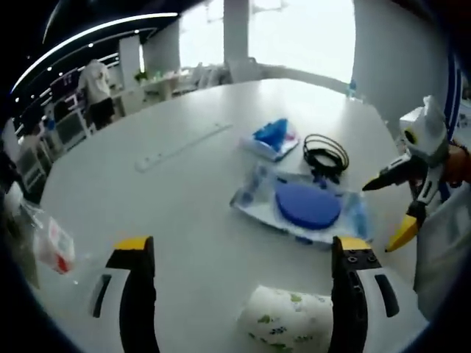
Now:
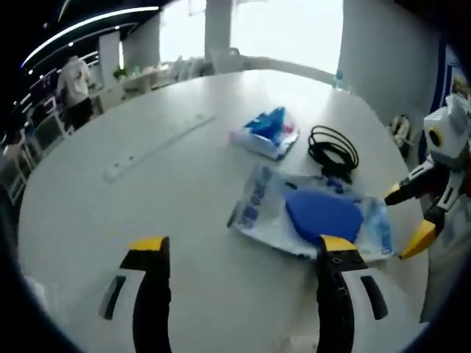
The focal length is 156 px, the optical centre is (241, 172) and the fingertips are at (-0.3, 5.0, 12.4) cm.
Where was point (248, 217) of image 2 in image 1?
[246, 200]
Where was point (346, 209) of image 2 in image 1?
[327, 201]
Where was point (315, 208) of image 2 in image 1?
[299, 198]
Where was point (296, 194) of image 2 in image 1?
[285, 187]
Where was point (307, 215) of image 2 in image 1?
[292, 203]
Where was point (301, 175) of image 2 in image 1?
[292, 173]
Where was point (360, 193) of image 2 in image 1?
[343, 189]
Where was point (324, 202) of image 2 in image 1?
[309, 195]
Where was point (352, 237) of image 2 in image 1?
[329, 223]
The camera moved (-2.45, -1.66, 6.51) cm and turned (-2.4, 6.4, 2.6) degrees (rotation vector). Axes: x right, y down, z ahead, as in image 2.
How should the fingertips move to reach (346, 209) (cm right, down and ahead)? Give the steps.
In image 1: (327, 201)
Lens distortion: too large to triangulate
Depth ≈ 16.5 cm
Right of the camera ≈ 13.6 cm
Down from the camera ≈ 4.7 cm
From the fingertips = (right, down, depth) − fingertips = (13.6, 4.7, 16.5) − (-0.3, 5.0, 12.4) = (13.9, -0.3, 4.1) cm
Between the fingers? no
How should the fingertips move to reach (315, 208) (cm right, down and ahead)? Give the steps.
In image 1: (299, 198)
Lens distortion: too large to triangulate
Depth ≈ 16.6 cm
Right of the camera ≈ 8.7 cm
Down from the camera ≈ 4.2 cm
From the fingertips = (right, down, depth) − fingertips = (8.7, 4.2, 16.6) − (-0.3, 5.0, 12.4) = (9.0, -0.8, 4.2) cm
Between the fingers? no
